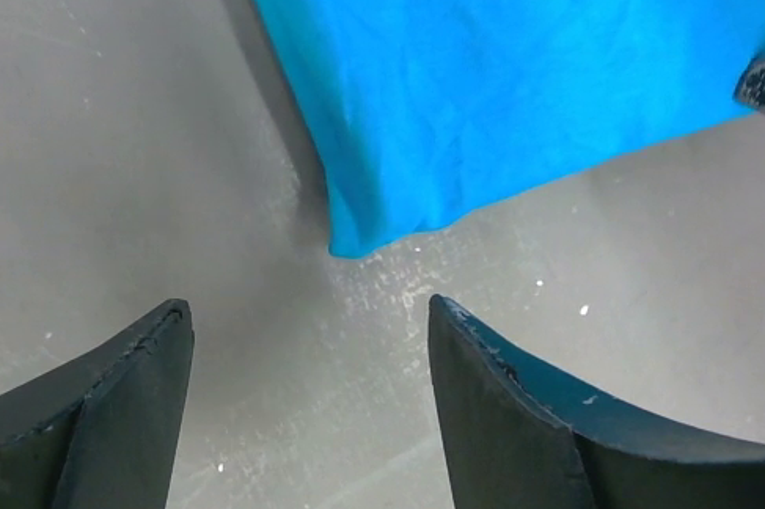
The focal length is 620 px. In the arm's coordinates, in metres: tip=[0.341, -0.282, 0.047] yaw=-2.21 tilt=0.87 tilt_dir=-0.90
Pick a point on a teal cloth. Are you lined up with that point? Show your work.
Teal cloth: at (492, 25)
Spot straight below the gripper: (279, 297)
Error right in the image ≈ 0.046 m
Error up in the image ≈ 0.070 m
Image right, in the arm's axes = (cos(yaw), sin(yaw)) = (cos(-2.21), sin(-2.21)) = (-0.597, -0.803)
Image up, in the arm's axes = (-sin(yaw), cos(yaw)) = (0.803, -0.597)
Move = error right * image right + error up * image up = 0.046 * (-0.597, -0.803) + 0.070 * (0.803, -0.597) = (0.029, -0.079) m
Target = tip + move = (0.341, -0.282) + (0.029, -0.079) = (0.370, -0.361) m
Distance to move = sqrt(0.029^2 + (-0.079)^2) = 0.084 m
Lined up (within 0.02 m)? 0.084 >= 0.02, so no
